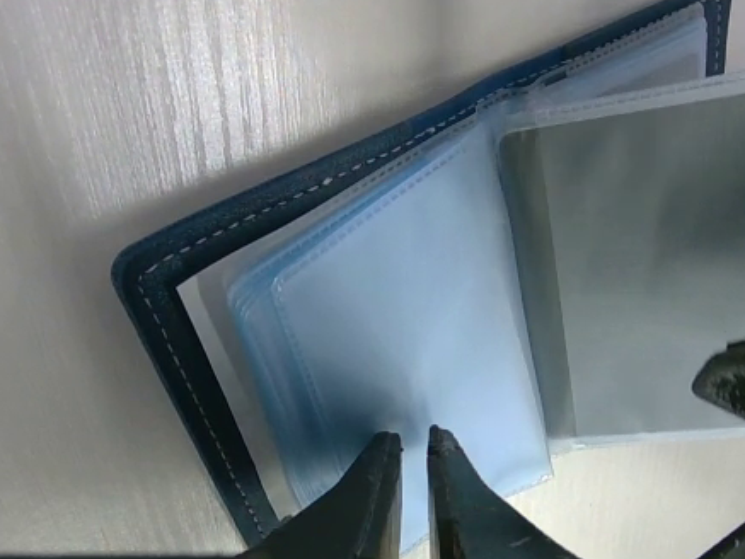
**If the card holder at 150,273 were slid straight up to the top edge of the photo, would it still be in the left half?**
Yes

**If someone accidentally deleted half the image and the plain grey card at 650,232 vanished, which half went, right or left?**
Right

